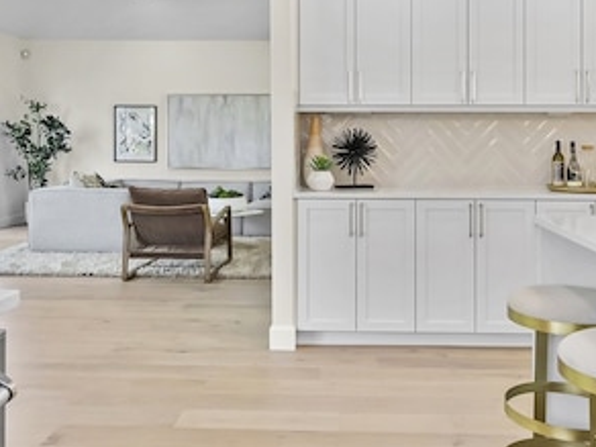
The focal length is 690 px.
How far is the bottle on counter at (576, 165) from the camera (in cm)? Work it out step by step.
Edges: (575, 141), (575, 183)
True size ≈ 25.9 cm
Size in the image = 183 − 141 = 42 px
Distance from the camera = focal length × true size / size in the image = 690 × 25.9 / 42 = 425.5 cm
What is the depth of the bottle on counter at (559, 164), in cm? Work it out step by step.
Edges: (559, 139), (557, 184)
True size ≈ 27.9 cm
Size in the image = √((559 − 557)² + (184 − 139)²) = 45 px
Distance from the camera = focal length × true size / size in the image = 690 × 27.9 / 45 = 427.8 cm
